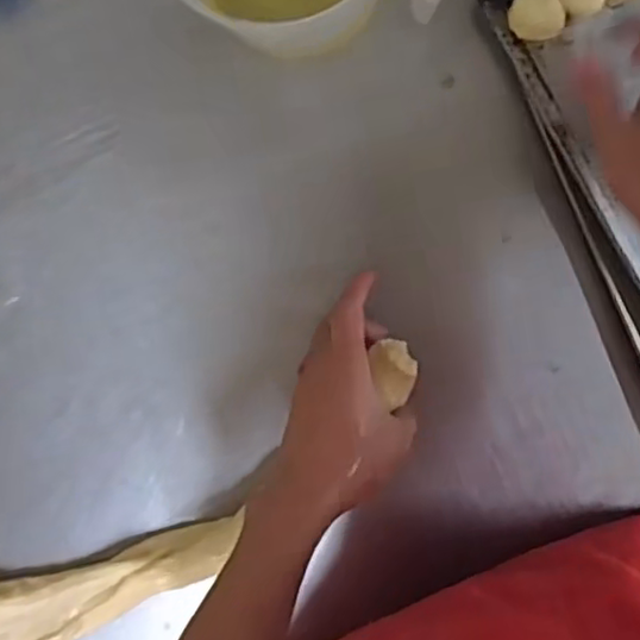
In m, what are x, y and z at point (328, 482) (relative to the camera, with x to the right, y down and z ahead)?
(0.008, 0.092, 0.443)

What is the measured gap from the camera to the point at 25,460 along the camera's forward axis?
566 millimetres

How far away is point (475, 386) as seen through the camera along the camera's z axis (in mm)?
549

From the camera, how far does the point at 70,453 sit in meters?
0.557

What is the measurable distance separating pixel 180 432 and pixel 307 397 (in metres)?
0.133

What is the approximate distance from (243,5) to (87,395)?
29.5 cm

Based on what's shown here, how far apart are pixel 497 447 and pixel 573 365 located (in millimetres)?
83

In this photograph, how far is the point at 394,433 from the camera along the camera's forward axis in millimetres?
460

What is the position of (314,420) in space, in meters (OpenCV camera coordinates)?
(-0.001, 0.059, 0.459)

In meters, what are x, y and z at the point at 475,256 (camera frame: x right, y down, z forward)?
(0.116, -0.048, 0.535)

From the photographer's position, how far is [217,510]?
566 mm

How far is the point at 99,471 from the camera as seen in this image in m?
0.554

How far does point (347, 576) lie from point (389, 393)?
159mm

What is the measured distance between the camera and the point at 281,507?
438 mm

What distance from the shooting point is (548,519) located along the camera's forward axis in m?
0.554

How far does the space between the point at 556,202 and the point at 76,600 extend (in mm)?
449

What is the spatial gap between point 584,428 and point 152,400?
31.6cm

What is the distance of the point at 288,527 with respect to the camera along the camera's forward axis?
43.3 cm
